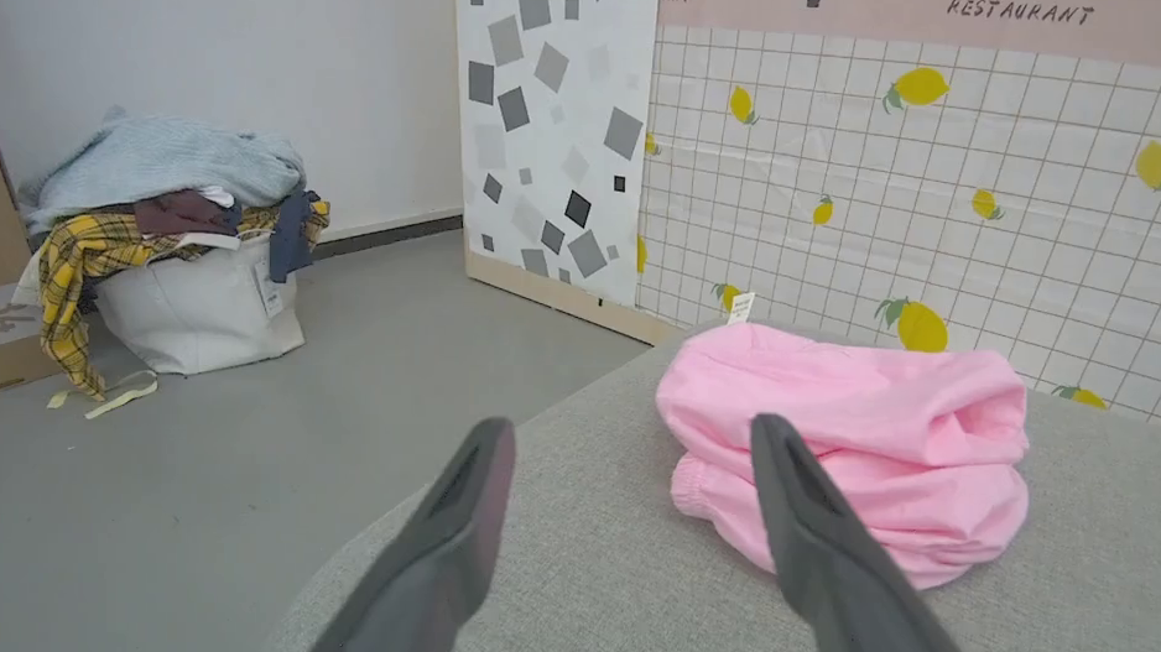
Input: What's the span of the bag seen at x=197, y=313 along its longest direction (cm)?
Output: Around 35 cm long.
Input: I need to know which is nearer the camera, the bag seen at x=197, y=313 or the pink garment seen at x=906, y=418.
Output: The pink garment is closer to the camera.
